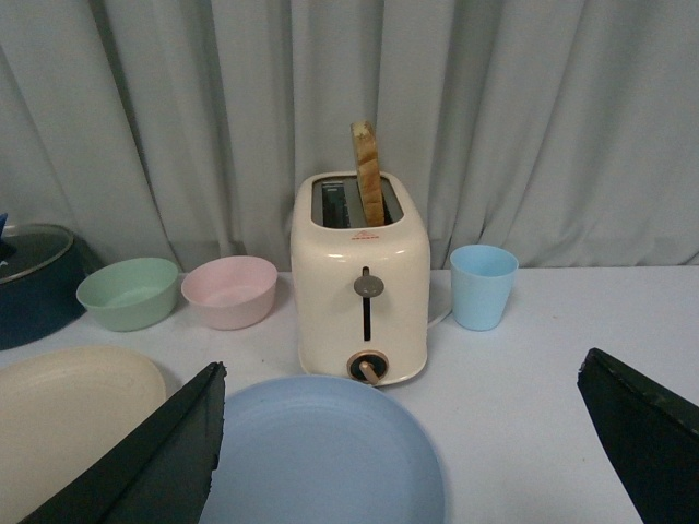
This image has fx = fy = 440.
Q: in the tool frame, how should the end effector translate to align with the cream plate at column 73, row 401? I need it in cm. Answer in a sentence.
Along its own axes, the gripper should go toward the cream plate at column 73, row 401 by 28.2 centimetres to the left and 25.9 centimetres down.
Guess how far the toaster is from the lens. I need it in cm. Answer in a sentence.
The distance from the camera to the toaster comes out to 35.3 centimetres.
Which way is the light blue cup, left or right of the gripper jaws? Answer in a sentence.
In the photo, the light blue cup is found to the right of the gripper.
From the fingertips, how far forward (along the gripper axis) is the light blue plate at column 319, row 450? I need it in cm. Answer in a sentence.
The light blue plate at column 319, row 450 lies ahead of the gripper tips, along the gripper axis, by 16.7 centimetres.
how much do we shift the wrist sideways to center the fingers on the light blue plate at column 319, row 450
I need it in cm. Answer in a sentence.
To line the gripper up with the light blue plate at column 319, row 450, it needs to move 3.5 centimetres to the left.
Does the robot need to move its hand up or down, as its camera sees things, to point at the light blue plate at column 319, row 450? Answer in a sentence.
Pointing the TCP at the light blue plate at column 319, row 450 means moving it in the image down.
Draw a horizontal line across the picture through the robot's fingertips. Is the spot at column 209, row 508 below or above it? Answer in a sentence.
In the picture, the spot at column 209, row 508 is below the robot's fingertips.
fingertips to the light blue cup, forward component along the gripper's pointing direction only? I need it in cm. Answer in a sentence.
Counting only the direction the gripper points, the light blue cup is ahead of the jaw tips by 32.6 centimetres.
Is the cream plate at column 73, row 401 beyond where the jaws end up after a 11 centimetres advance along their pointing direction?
Yes
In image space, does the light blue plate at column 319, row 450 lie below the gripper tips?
Yes.
